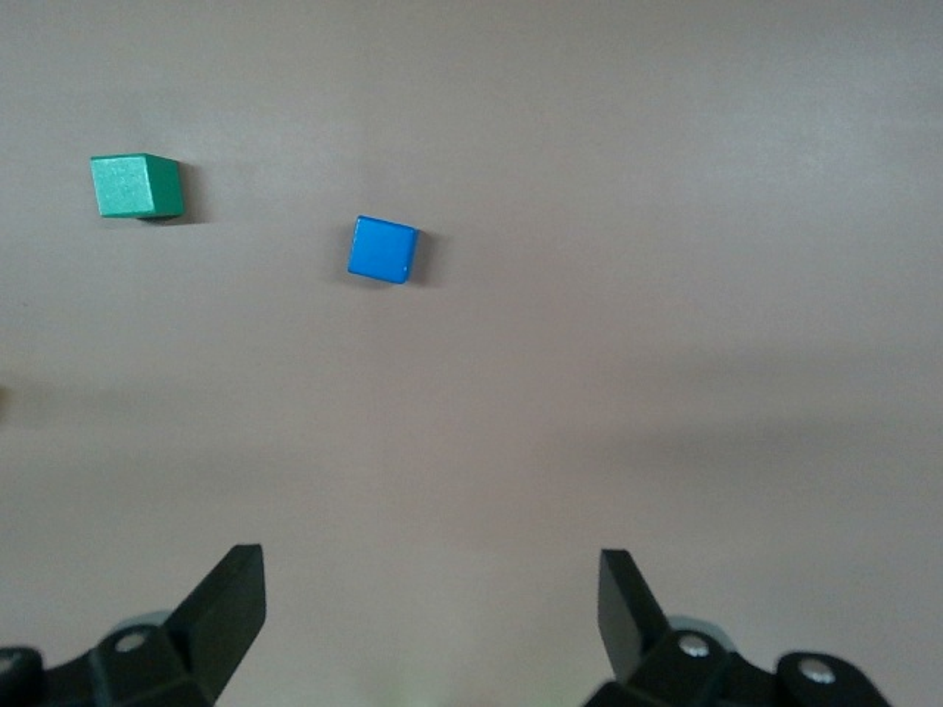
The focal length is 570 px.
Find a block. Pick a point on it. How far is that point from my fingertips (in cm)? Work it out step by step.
Where the fingertips would meet: at (437, 563), depth: about 16.4 cm
Block: at (136, 184), depth: about 48.2 cm
Ahead = object depth - fingertip depth = 48.2 - 16.4 = 31.8 cm
Right of the fingertips: about -27.8 cm
Down from the fingertips: about -20.6 cm
Straight-line distance = sqrt(ahead^2 + right^2 + down^2) = sqrt(31.8^2 + (-27.8)^2 + (-20.6)^2) = 47.0 cm
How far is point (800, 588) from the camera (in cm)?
59.9
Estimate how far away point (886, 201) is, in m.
0.521
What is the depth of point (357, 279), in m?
0.543
